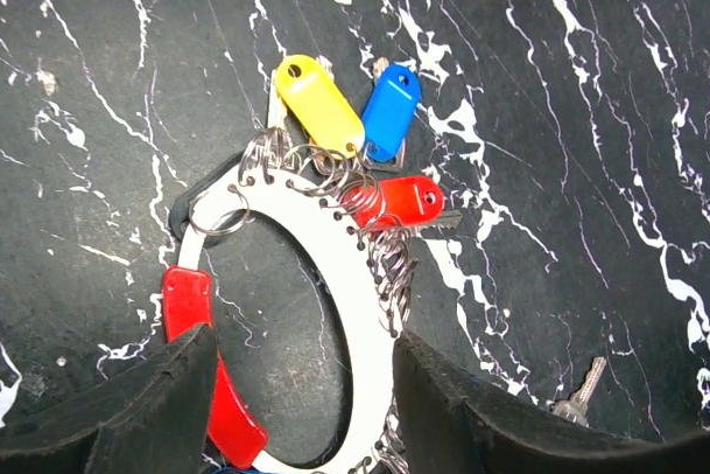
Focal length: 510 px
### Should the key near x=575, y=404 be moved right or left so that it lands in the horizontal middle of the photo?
left

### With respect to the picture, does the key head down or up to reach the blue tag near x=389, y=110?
up

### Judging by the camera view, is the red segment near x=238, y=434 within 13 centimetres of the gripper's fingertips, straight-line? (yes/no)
yes

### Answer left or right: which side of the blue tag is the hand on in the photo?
left

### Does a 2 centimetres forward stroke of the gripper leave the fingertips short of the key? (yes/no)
yes

